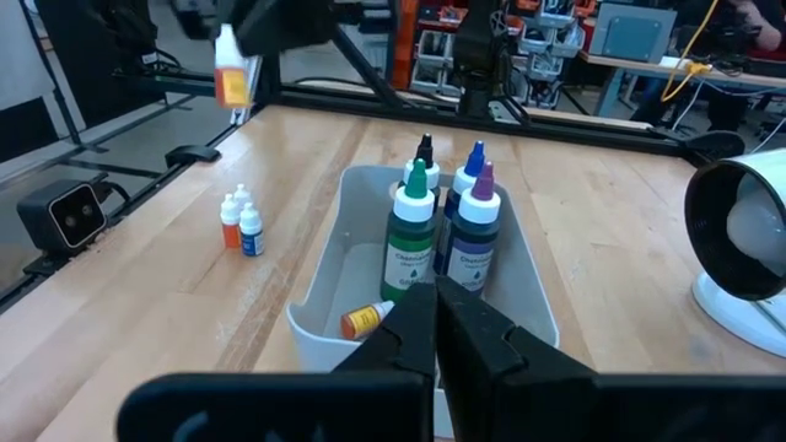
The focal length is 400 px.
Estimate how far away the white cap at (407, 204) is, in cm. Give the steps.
Real span ≈ 2.7 cm
Edge pixels: (394, 202), (433, 208)
Apparent span = sqrt((433 - 394)^2 + (208 - 202)^2) = 39 px
Depth = focal length * real span / apparent span = 400 * 2.7 / 39 = 27.7 cm
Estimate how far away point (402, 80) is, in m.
2.504
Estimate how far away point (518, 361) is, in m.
0.061
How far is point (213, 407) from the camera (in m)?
0.035
